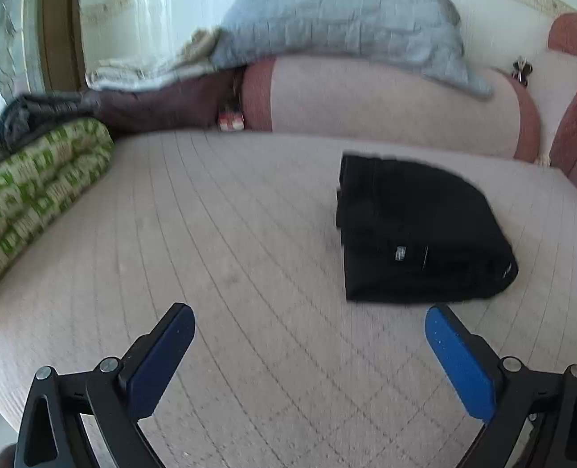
Does the spot at x=400, y=346 sit beyond the 110 millimeters mark from the camera?
yes
Would you say the spot at x=264, y=345 sits under 120 millimeters away from the camera?
no
Need the closer of the spot at x=229, y=335 and the spot at x=444, y=43 to the camera.
spot at x=229, y=335
Tell me the distance between the spot at x=400, y=346 and the spot at x=264, y=345. (Unit: millimeters) Number only.
112
Compute the depth of the spot at x=354, y=345 in camera coordinates. (Unit: millimeters) Number only.
206
What is the distance between the camera and the spot at x=429, y=259 in millimeters? Number only.
222
Using depth, how far is the spot at x=444, y=43 from the spot at x=229, y=335 in millimeters? Number only.
632
